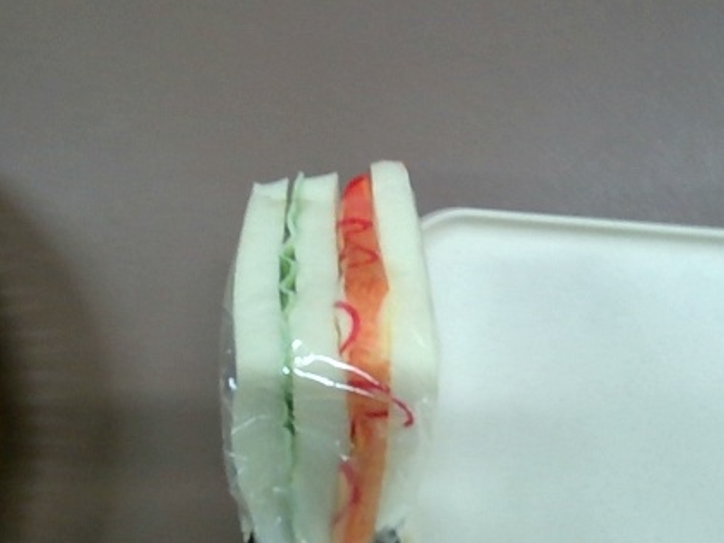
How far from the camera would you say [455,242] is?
30.0cm

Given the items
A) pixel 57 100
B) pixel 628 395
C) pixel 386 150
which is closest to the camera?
pixel 628 395

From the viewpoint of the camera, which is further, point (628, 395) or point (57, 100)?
point (57, 100)

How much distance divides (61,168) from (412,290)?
26.5 centimetres

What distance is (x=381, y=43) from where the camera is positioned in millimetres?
313

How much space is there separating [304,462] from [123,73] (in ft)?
0.890

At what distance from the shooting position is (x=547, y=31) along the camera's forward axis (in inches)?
11.80

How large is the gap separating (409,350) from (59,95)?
0.937 ft

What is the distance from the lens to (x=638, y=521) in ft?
0.916

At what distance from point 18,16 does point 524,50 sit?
246 mm

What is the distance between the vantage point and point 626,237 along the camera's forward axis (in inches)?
11.32

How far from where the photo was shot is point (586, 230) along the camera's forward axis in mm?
291

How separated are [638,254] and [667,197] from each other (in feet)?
0.092

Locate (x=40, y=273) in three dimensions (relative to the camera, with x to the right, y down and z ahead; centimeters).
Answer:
(-15.4, 0.1, 33.5)

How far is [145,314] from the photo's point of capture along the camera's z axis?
325 mm

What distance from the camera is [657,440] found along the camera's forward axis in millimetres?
280

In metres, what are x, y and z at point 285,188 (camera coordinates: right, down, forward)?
(-0.016, -0.018, 0.149)

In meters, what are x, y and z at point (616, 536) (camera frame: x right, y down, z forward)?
(0.112, 0.117, 0.280)

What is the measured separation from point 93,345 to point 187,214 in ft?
0.254

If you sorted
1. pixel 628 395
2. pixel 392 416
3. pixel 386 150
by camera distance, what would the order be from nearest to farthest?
pixel 392 416 < pixel 628 395 < pixel 386 150

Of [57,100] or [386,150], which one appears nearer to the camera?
[386,150]

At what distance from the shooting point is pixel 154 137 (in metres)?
0.329

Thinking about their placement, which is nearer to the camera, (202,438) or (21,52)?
(202,438)
